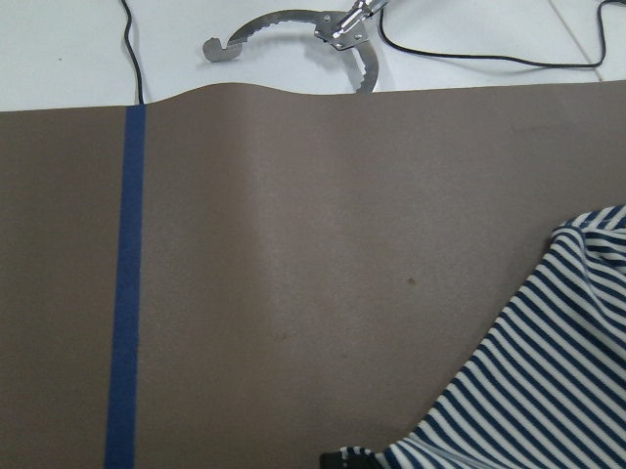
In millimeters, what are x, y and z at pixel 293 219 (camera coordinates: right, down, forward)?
(-9, -8, 214)

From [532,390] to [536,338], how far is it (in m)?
0.023

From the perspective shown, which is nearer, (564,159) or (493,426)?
(493,426)

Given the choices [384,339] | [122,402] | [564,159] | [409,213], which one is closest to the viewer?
[122,402]

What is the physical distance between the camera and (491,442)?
6.77 inches

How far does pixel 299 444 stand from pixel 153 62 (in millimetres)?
362

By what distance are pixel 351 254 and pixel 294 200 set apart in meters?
0.038

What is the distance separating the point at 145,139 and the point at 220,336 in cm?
11.1

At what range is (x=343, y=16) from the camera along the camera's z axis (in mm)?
421

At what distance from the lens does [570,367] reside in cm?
18.8

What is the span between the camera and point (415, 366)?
0.185 metres

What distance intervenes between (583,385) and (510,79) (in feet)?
1.107

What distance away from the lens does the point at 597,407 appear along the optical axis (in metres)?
0.181

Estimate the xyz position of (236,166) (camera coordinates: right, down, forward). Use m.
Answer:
(-0.038, -0.035, 0.225)

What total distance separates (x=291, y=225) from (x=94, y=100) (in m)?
0.265

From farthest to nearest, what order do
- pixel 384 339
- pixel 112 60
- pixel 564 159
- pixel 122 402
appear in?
pixel 112 60 > pixel 564 159 > pixel 384 339 > pixel 122 402

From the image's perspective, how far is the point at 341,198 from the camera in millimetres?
222

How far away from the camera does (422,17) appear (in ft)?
1.549

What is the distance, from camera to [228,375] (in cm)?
17.6

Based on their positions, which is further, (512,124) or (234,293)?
(512,124)

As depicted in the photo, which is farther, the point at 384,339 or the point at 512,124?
the point at 512,124

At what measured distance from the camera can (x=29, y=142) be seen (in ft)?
0.729

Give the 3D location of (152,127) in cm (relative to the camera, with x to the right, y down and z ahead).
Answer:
(-8.2, -5.6, 23.2)
